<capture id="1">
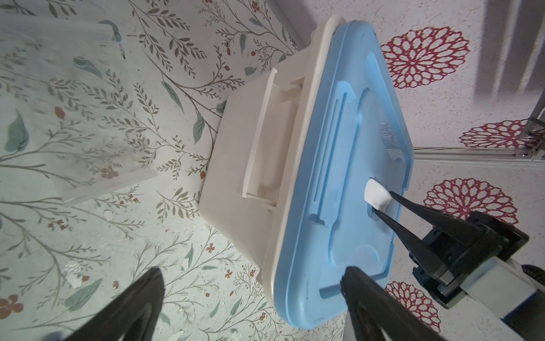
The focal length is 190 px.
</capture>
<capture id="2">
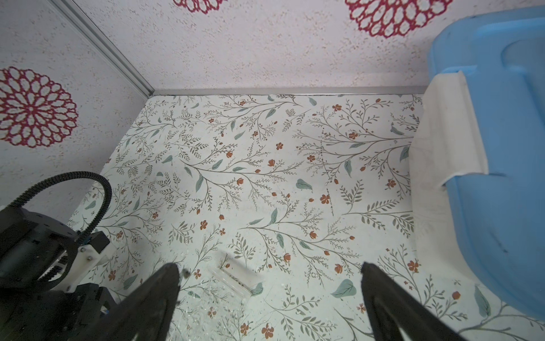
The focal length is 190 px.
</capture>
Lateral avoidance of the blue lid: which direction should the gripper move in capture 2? left
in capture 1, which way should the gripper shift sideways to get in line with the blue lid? right
